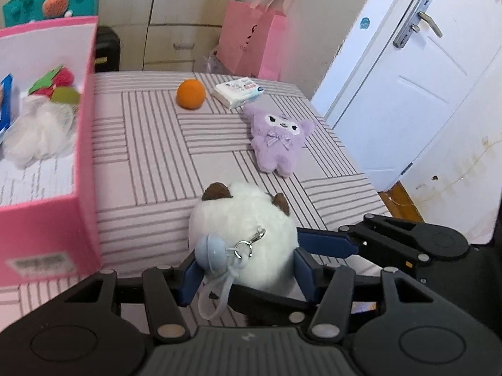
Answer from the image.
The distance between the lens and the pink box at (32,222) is 10 centimeters.
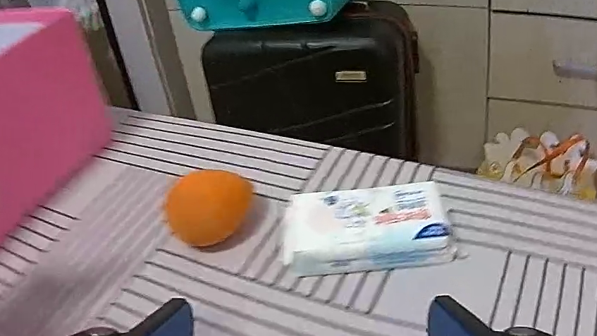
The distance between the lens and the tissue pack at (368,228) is 25 centimeters.
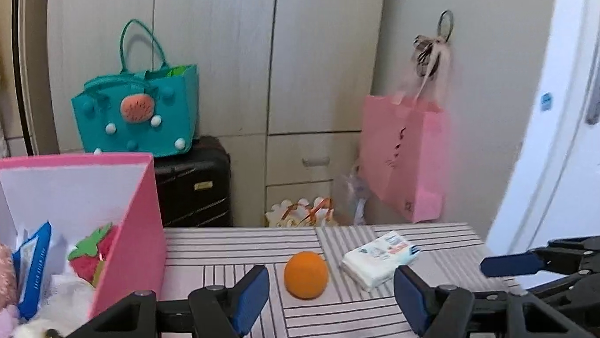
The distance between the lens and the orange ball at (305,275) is 28 centimeters.
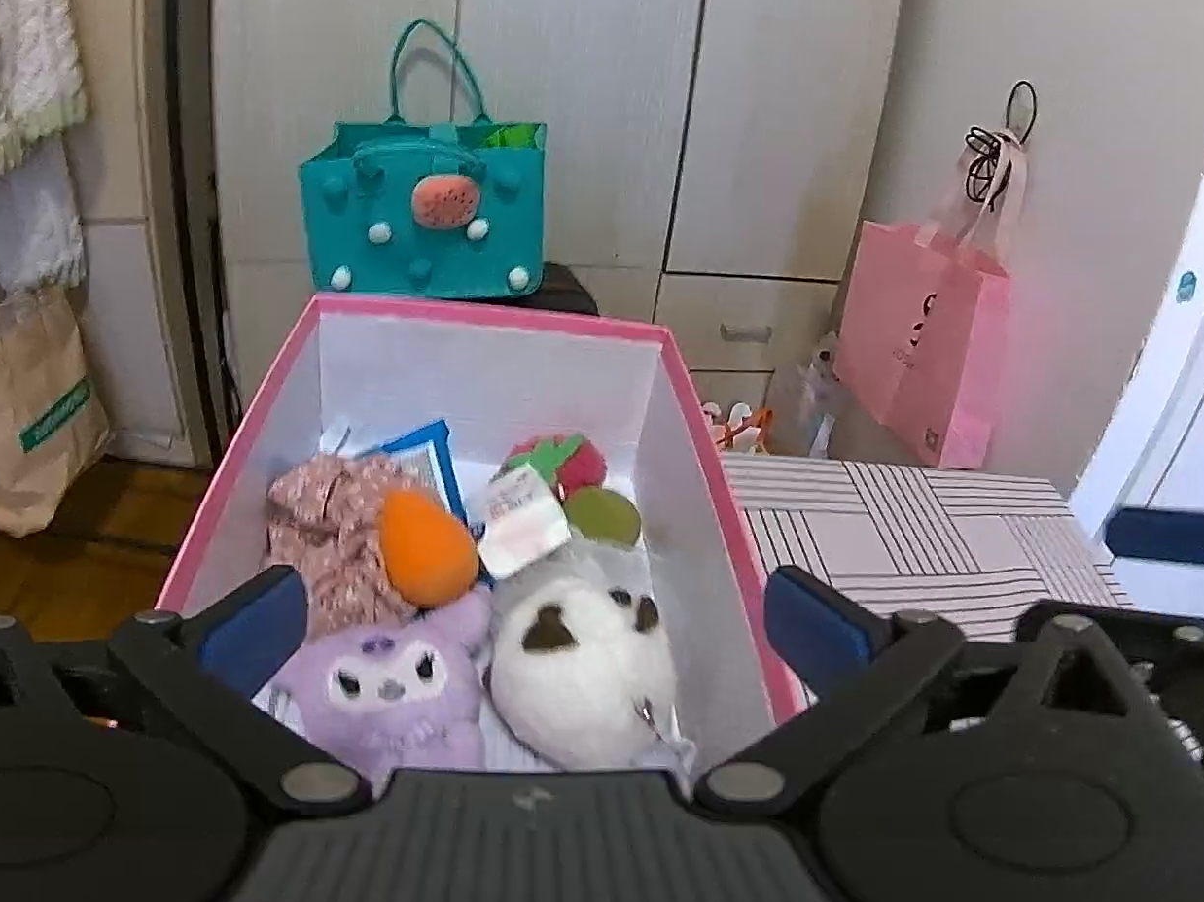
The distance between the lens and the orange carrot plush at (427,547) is 30 centimeters.
